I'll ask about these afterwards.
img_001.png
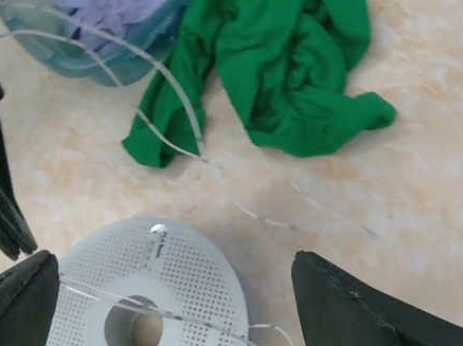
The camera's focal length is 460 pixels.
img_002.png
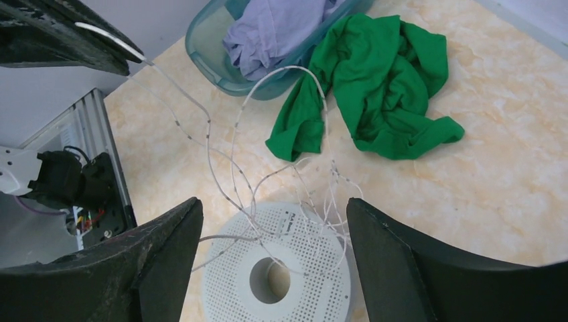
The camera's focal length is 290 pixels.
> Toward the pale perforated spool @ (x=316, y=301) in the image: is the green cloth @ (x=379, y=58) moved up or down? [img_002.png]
down
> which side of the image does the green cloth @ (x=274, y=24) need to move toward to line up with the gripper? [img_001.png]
left
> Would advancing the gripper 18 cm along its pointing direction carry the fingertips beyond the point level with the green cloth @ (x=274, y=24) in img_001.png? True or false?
false
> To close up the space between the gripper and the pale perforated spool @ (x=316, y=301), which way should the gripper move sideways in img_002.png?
right
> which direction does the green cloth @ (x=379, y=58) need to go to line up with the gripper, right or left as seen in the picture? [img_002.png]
left
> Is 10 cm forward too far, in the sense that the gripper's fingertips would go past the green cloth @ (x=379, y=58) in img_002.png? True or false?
false
